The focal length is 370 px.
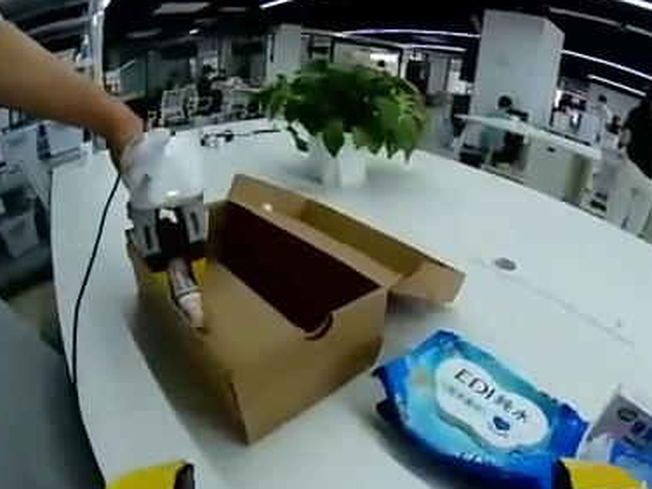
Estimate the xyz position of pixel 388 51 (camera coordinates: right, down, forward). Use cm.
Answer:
(102.8, -364.7, 610.7)

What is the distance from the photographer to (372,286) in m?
0.32

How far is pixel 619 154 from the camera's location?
2.01 meters

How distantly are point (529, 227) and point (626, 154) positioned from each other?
213.5 centimetres

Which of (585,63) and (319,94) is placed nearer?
(319,94)

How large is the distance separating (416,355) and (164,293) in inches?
9.05

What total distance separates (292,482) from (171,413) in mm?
129

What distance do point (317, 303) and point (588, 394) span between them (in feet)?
1.03

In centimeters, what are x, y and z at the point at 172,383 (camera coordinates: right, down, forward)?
(-15.1, 12.7, 31.4)

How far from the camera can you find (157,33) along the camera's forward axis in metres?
5.41

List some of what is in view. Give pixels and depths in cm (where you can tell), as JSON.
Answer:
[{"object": "smaller blue-and-white packet", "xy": [645, 449]}, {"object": "potted plant", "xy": [339, 113], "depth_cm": 73.2}, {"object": "bottle", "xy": [185, 293], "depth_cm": 38.9}, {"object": "soft blue wipes pack", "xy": [475, 401], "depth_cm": 25.3}]

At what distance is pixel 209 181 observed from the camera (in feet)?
2.88

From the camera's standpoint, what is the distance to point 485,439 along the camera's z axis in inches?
8.60

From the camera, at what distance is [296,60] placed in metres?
6.37

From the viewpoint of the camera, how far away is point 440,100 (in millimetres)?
5678

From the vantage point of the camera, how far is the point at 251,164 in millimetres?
1025

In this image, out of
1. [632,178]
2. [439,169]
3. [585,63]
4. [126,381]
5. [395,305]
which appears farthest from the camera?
[585,63]

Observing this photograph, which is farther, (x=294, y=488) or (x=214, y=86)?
(x=214, y=86)
